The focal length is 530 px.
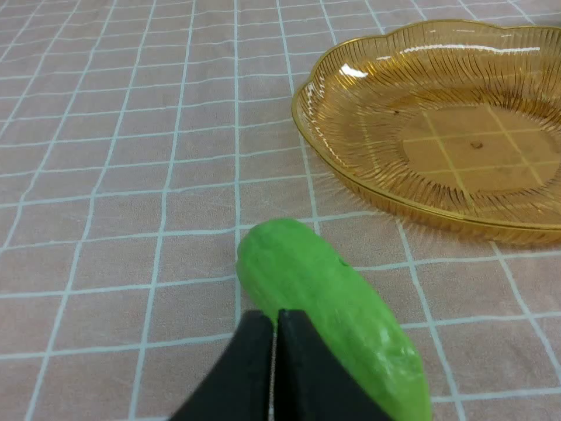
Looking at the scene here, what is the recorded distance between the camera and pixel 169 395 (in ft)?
0.79

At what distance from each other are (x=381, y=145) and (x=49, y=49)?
36.9 centimetres

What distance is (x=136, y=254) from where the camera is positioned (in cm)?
30.8

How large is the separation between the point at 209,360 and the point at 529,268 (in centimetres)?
17.5

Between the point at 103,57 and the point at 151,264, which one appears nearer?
the point at 151,264

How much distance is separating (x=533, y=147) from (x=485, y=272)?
0.13 meters

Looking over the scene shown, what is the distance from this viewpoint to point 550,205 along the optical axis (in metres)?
0.32

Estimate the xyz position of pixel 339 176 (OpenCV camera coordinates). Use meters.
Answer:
(0.035, -0.020, 0.310)

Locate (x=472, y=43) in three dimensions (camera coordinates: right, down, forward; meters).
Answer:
(0.149, -0.130, 0.421)

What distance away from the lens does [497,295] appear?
27.3 centimetres

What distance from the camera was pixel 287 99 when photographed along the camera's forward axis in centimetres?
43.9

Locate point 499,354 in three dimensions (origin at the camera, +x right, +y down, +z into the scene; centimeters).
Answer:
(10.1, 6.6, 24.7)

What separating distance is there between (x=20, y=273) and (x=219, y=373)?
0.843 ft

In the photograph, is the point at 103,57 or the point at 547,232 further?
the point at 103,57

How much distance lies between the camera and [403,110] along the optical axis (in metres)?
0.41

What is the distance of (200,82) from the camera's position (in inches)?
18.50

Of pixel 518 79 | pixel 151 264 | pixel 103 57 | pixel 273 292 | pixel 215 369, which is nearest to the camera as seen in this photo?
pixel 215 369

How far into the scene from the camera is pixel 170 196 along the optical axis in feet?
1.14

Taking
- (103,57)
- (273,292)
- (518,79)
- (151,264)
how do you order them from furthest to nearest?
1. (103,57)
2. (518,79)
3. (151,264)
4. (273,292)

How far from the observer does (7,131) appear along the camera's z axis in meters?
0.42

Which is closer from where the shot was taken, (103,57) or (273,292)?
(273,292)

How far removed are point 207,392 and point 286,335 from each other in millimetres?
24

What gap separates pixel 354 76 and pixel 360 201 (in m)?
0.13
